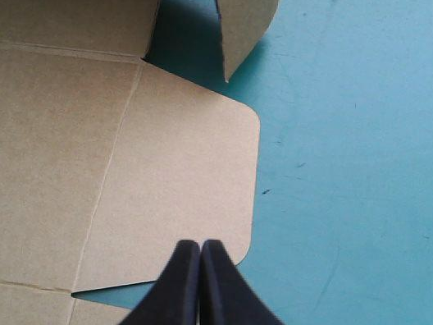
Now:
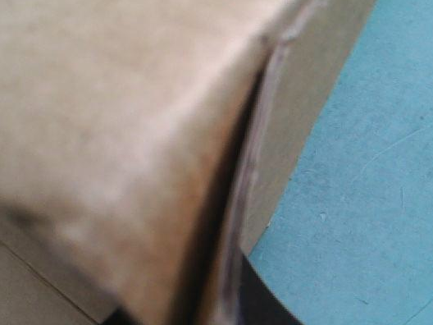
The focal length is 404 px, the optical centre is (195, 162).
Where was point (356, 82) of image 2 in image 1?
out of view
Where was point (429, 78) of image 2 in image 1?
out of view
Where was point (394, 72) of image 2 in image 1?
out of view
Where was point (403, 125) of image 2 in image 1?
out of view
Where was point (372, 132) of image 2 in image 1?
out of view
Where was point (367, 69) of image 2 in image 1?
out of view
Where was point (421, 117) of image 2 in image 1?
out of view
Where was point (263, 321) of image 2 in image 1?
on the gripper
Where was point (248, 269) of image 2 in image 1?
on the gripper
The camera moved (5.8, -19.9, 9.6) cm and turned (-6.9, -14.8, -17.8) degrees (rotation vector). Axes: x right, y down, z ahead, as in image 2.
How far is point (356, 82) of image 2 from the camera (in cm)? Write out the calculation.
In image 1: out of view, so can't triangulate
Estimated depth ≈ 26.7 cm
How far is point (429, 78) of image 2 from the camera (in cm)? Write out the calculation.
In image 1: out of view, so can't triangulate
Estimated depth ≈ 26.4 cm
